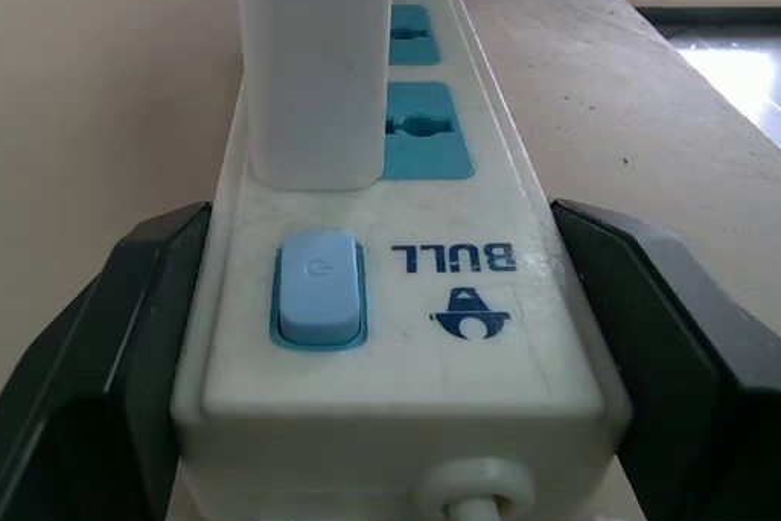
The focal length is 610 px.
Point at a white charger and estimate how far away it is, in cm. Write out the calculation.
Pixel: (314, 23)
Edges: (241, 20), (390, 20)
Span in pixels = 390 - 241 = 149 px
Actual span: about 2.1 cm
Distance from the camera = focal length * actual span / span in pixels = 610 * 2.1 / 149 = 8.6 cm
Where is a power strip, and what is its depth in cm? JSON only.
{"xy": [443, 268], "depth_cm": 8.8}
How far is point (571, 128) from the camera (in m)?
0.178
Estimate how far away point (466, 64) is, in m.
0.142
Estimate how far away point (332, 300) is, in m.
0.079
